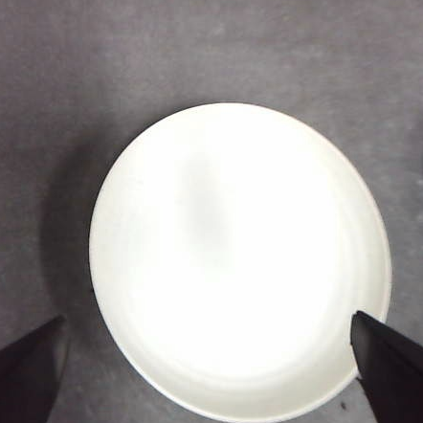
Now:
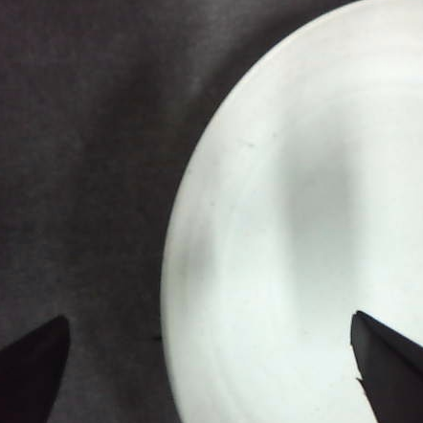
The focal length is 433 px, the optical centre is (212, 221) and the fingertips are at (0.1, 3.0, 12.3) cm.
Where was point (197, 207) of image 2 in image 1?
[108, 220]
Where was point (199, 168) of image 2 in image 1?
[108, 194]
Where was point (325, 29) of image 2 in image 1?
[185, 118]
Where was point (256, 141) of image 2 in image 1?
[144, 180]
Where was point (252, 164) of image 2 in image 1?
[142, 194]
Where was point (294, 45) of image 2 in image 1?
[164, 125]
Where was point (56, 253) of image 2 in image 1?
[34, 243]
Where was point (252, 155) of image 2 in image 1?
[141, 189]
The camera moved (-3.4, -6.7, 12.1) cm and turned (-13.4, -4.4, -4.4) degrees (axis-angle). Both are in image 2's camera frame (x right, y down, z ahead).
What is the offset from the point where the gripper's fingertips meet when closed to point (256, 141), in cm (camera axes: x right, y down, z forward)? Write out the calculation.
Match in image 1: (144, 180)
Lens distortion: small
Without the rotation = (144, 180) rotated by (13.4, 4.4, 4.4) degrees = (183, 70)
Parallax in x = 183 - 256 = -73 px
Pixels from centre = 183 - 212 = -29 px
Depth = (focal length · move right - pixels from centre · move ahead) / parallax = (433 · (-3.4) - (-29) · 12.1) / (-73) = (-1472.2 - (-350.9)) / (-73) = -1121.3 / (-73) = 15.4 cm
Right of the camera = (x - centre x) · depth / focal length = (256 - 212) · 15.4 / 433 = 1.6 cm
Down from the camera = (y - centre y) · depth / focal length = (141 - 221) · 15.4 / 433 = -2.8 cm
From the fingertips = (right, down, depth) - fingertips = (1.6, -2.8, 15.4) - (0.1, 3.0, 12.3) = (1.5, -5.8, 3.1) cm
Would the fingertips close on that exact spot? no
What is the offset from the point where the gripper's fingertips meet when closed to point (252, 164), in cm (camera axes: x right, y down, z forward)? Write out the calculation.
Match in image 1: (142, 194)
Lens distortion: small
Without the rotation = (142, 194) rotated by (13.4, 4.4, 4.4) degrees = (180, 85)
Parallax in y = 85 - 164 = -79 px
Pixels from centre = 85 - 221 = -136 px
Depth = (focal length · move down - pixels from centre · move ahead) / parallax = (433 · (-6.7) - (-136) · 12.1) / (-79) = (-2901.1 - (-1645.6)) / (-79) = -1255.5 / (-79) = 15.9 cm
Right of the camera = (x - centre x) · depth / focal length = (252 - 212) · 15.9 / 433 = 1.5 cm
Down from the camera = (y - centre y) · depth / focal length = (164 - 221) · 15.9 / 433 = -2.1 cm
From the fingertips = (right, down, depth) - fingertips = (1.5, -2.1, 15.9) - (0.1, 3.0, 12.3) = (1.4, -5.1, 3.6) cm
Would the fingertips close on that exact spot? no
